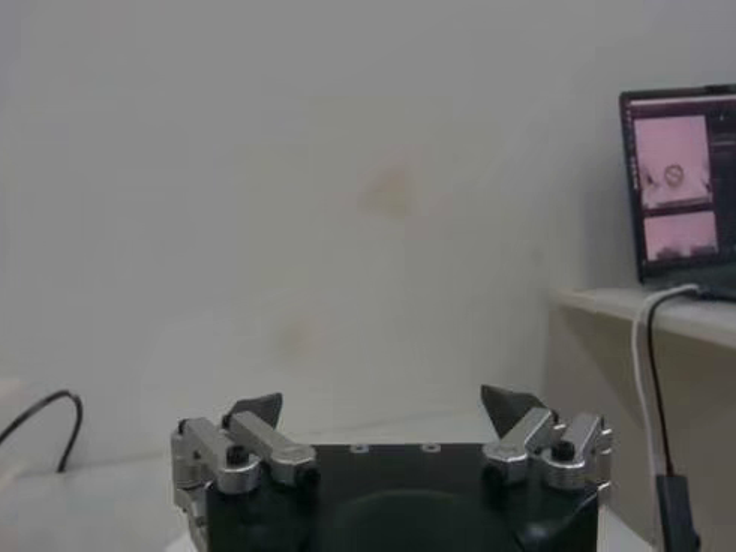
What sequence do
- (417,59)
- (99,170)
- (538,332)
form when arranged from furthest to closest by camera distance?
(538,332) → (417,59) → (99,170)

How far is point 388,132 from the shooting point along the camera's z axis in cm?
69.6

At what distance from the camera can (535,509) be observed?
0.441ft

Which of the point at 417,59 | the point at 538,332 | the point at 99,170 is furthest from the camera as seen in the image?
the point at 538,332

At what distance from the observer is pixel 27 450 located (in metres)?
0.627

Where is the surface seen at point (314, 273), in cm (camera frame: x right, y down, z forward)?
(-7.5, -0.3, 68.8)

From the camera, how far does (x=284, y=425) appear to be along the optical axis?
27.20 inches

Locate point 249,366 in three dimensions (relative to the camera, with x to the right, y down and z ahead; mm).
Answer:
(-164, 125, 678)

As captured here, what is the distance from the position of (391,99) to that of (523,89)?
0.666 feet

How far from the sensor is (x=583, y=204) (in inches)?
30.29

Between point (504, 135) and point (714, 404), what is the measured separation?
575mm

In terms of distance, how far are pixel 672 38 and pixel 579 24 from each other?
165 mm

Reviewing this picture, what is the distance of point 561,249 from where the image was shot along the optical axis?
2.515 ft

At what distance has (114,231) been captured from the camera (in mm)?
632

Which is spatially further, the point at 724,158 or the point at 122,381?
the point at 724,158

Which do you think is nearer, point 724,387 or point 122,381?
point 122,381

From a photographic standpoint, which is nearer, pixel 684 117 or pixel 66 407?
pixel 66 407

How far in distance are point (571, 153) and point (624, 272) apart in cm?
20.9

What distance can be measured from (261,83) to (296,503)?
2.035ft

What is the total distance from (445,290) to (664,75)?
19.34 inches

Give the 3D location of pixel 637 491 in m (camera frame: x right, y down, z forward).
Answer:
(0.451, 0.360, 0.819)

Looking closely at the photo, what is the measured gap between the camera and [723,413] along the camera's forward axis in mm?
831

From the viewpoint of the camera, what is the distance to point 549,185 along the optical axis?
2.476ft
